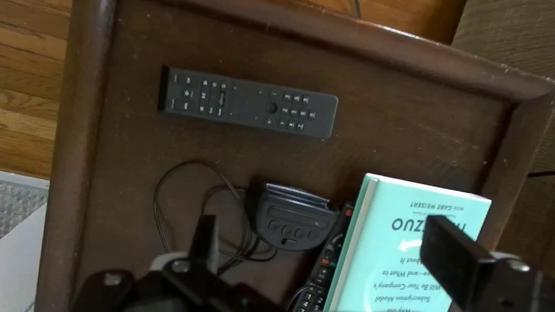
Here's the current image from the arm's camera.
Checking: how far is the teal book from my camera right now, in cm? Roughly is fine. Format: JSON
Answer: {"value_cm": 42}
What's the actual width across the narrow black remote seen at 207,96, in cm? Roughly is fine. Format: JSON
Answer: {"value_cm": 4}
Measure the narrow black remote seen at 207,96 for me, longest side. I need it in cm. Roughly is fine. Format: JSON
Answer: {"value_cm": 18}
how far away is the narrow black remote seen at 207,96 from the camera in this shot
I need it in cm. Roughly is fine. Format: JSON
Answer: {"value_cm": 38}
